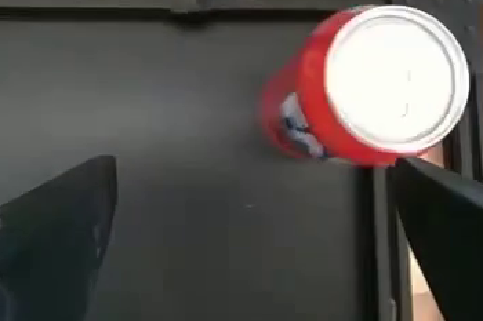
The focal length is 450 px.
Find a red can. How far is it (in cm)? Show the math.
Position in the image: (371, 87)
Edge pixels: (357, 165), (375, 6)
Apparent size = √((375 − 357)² + (165 − 6)²) = 160 px
Actual size ≈ 5.9 cm
Distance from the camera = focal length × actual size / apparent size = 450 × 5.9 / 160 = 16.6 cm
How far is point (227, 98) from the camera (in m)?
0.279
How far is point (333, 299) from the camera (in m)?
0.266
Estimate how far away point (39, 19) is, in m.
0.279
